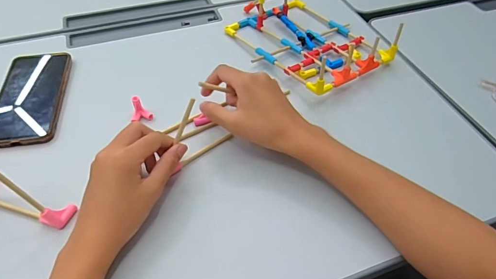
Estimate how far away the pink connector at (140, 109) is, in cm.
45.1
